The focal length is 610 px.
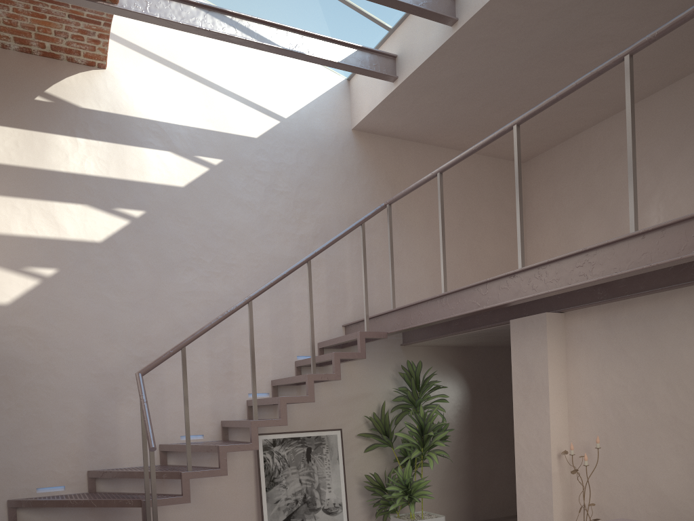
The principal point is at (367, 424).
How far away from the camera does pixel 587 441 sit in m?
4.50

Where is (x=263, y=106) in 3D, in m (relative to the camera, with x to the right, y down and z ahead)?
(-1.01, -3.06, 5.92)

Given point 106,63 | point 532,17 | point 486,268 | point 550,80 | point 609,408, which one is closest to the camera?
point 609,408

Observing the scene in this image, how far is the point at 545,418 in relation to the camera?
4611 millimetres

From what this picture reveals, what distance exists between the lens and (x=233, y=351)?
5.80m

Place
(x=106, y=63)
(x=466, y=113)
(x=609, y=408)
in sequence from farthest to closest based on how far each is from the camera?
(x=466, y=113)
(x=106, y=63)
(x=609, y=408)

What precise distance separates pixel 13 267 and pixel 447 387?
14.2 feet

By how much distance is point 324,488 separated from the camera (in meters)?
6.08

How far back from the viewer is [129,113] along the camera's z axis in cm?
535

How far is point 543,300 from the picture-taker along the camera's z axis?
4805 millimetres

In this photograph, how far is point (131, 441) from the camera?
537 cm

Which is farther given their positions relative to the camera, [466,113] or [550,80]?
[466,113]

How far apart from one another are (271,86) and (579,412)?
4.29m

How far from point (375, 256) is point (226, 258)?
1.61 m

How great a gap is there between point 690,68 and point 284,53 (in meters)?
3.58

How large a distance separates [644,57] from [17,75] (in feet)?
17.1

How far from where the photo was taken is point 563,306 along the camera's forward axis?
15.2ft

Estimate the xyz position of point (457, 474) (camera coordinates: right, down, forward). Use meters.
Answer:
(1.03, 0.57, 7.03)

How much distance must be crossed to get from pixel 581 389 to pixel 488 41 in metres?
2.90

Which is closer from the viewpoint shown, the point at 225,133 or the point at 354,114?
the point at 225,133

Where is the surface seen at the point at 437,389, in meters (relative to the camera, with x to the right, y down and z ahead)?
(0.78, -0.39, 6.89)

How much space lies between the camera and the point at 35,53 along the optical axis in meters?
5.00
